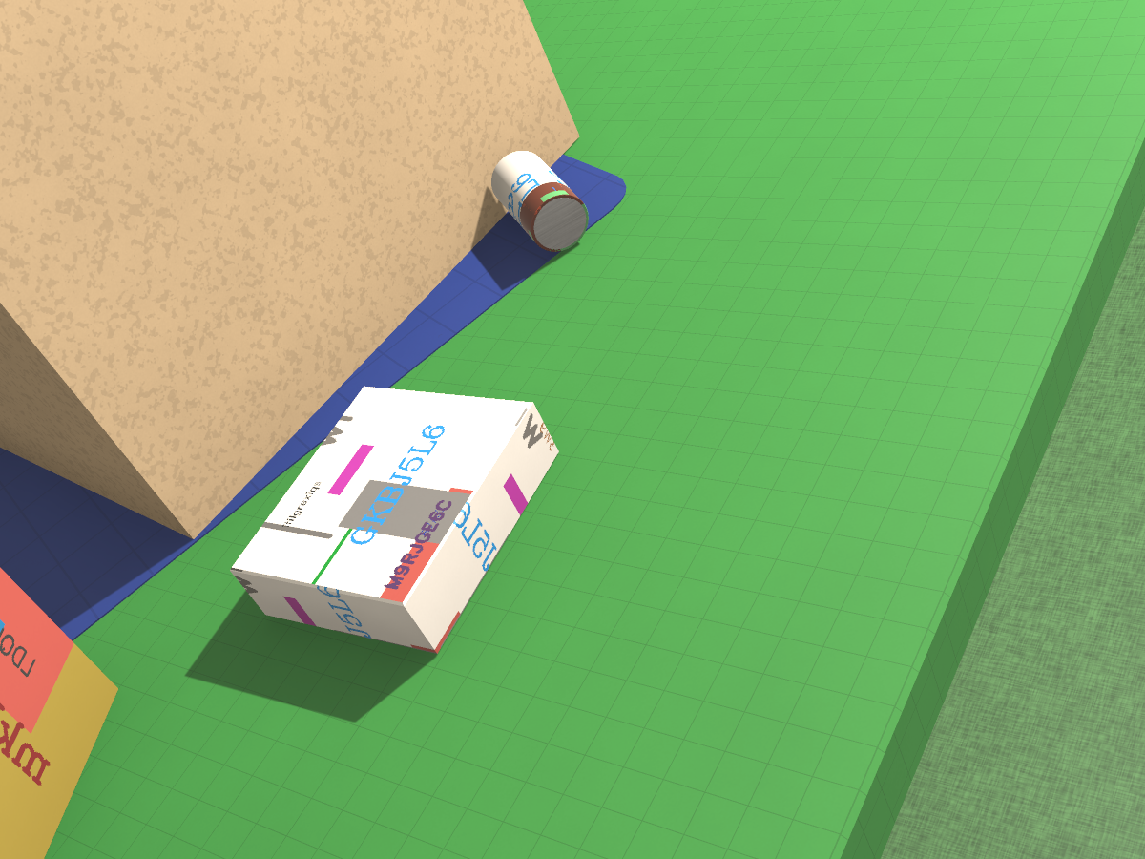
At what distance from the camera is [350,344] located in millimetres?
578

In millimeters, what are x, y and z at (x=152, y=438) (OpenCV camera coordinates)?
(-156, 3, 517)

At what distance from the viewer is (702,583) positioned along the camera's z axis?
0.434m

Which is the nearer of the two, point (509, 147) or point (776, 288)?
point (776, 288)

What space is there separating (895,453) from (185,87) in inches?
10.93

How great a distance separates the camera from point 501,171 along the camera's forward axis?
1.992 feet

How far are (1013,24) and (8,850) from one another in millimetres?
499

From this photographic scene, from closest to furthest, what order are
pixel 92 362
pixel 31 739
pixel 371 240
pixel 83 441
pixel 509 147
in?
1. pixel 31 739
2. pixel 92 362
3. pixel 83 441
4. pixel 371 240
5. pixel 509 147

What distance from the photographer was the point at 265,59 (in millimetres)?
518

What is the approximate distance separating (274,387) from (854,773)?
0.288 metres

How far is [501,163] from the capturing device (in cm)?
61.0

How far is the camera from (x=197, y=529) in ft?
1.776

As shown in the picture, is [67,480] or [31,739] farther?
[67,480]

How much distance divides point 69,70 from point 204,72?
0.052 m

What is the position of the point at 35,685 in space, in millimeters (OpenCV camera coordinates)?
(-176, 84, 457)

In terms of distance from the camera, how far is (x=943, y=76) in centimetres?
58.3

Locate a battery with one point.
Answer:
(539,200)

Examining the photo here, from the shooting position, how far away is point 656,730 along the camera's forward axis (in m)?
0.401
